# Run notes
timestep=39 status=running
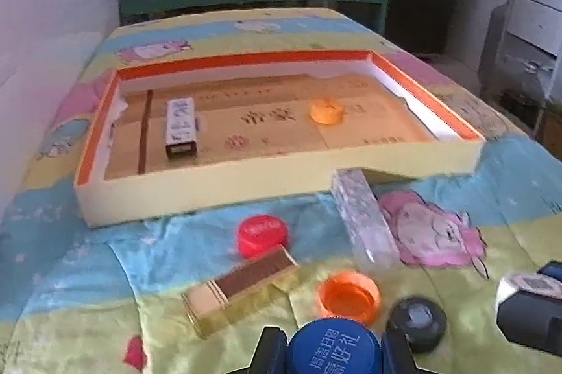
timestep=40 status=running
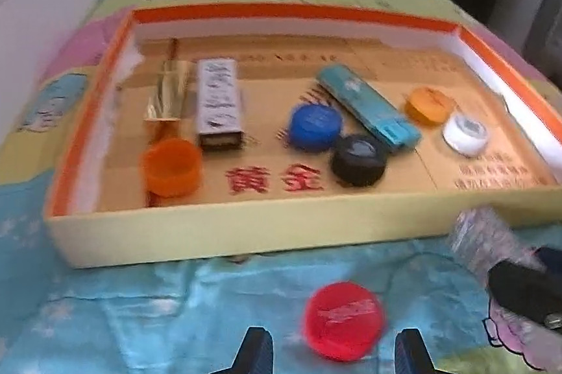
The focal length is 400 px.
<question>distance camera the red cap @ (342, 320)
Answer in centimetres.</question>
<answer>14.6 cm.</answer>
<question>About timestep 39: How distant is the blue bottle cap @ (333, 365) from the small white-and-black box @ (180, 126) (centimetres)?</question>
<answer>26.0 cm.</answer>
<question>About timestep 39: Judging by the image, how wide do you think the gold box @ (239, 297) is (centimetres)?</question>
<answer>2.4 cm.</answer>
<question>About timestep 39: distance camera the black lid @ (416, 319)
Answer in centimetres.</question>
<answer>19.1 cm.</answer>
